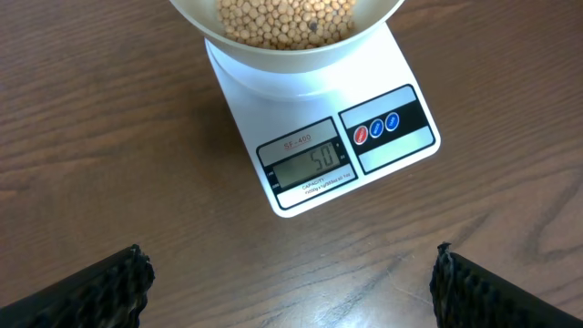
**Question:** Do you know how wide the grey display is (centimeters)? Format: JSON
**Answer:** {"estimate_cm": 1.9}

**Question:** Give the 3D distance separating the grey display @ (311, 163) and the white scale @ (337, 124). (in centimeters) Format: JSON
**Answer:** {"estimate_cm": 3.9}

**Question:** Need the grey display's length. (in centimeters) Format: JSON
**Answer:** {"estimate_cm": 5.2}

